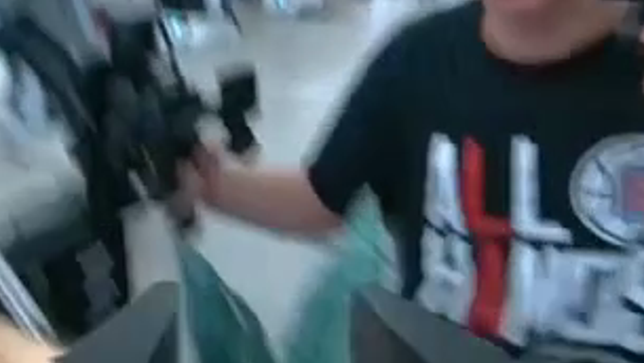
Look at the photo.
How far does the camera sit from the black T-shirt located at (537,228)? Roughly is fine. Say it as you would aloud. Sixty-six centimetres
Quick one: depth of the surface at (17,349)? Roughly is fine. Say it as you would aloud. Seventy centimetres
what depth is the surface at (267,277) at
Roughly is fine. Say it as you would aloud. Two hundred twenty-four centimetres
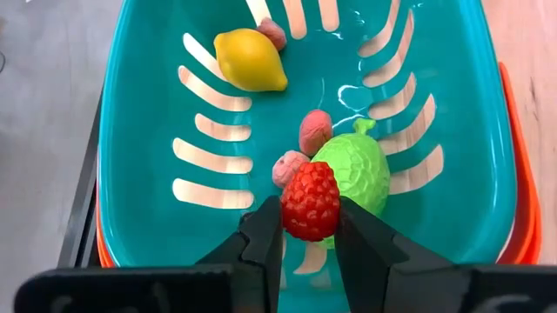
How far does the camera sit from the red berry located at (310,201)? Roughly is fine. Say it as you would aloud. Nine centimetres
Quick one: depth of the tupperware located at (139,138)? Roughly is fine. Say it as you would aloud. Fourteen centimetres
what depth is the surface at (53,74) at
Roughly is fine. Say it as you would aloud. One hundred seventy-six centimetres
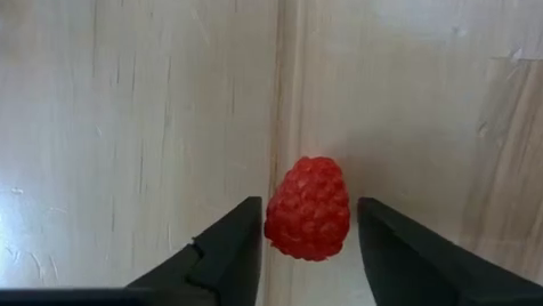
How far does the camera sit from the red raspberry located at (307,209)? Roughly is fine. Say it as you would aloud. Ten centimetres
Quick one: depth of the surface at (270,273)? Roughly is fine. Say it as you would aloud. Twelve centimetres
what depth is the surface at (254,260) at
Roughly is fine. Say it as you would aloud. Nine centimetres
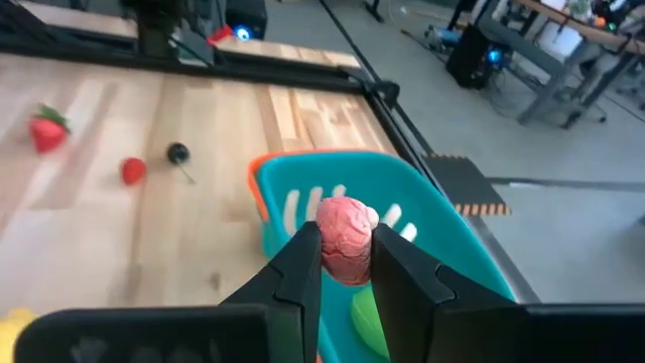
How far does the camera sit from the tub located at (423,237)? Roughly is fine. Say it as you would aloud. Thirty-one centimetres
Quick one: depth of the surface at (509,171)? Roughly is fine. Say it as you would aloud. Two hundred thirty centimetres
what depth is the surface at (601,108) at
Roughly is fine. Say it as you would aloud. Three hundred seventy-nine centimetres
